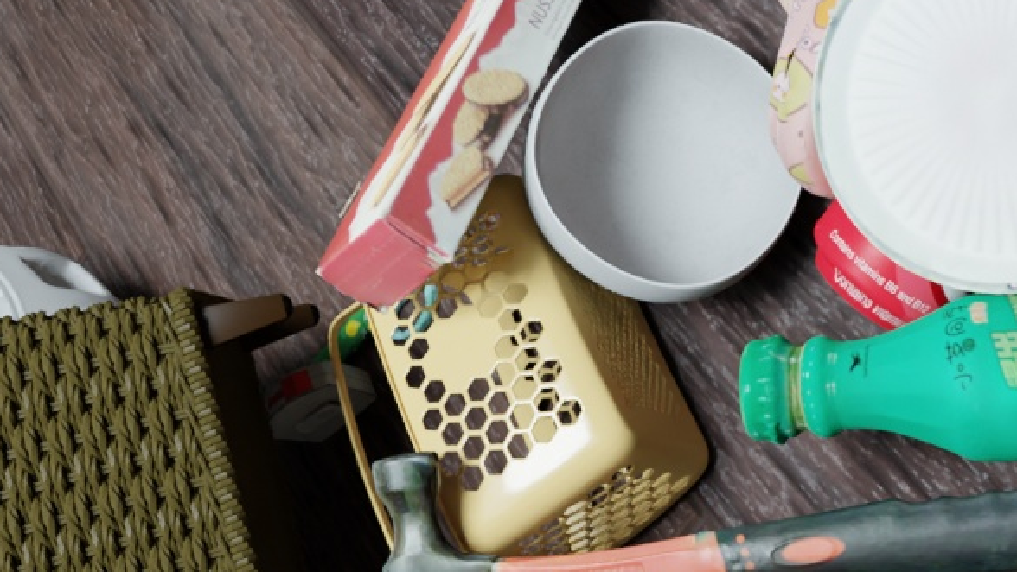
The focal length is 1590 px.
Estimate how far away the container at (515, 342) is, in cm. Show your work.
Edge pixels: (491, 182), (653, 521)
Physical span ≈ 18.9 cm
Span in the image = √((653 − 491)² + (521 − 182)²) = 376 px
Distance = focal length × physical span ÷ span in the image = 1590 × 18.9 ÷ 376 = 79.9 cm
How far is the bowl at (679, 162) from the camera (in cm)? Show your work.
Edge pixels: (662, 20), (662, 303)
Physical span ≈ 13.8 cm
Span in the image = 303 − 20 = 283 px
Distance = focal length × physical span ÷ span in the image = 1590 × 13.8 ÷ 283 = 77.5 cm
